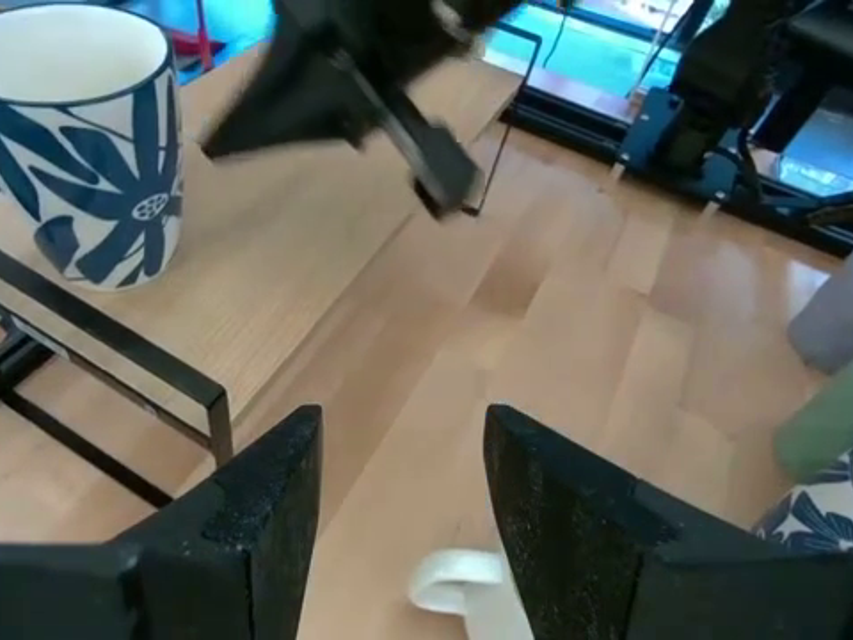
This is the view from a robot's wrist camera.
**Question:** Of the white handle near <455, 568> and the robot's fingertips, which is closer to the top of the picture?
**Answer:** The robot's fingertips.

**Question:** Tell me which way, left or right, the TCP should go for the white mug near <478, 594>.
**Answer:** Right.

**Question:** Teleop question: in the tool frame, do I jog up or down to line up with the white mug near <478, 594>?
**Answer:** Down.

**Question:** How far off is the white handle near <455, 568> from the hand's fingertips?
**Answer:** 21.4 cm.

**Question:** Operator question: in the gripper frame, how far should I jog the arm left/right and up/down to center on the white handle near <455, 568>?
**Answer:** 4.4 cm to the right, 15.9 cm down.

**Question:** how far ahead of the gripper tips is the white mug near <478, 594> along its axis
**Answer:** 14.5 cm.

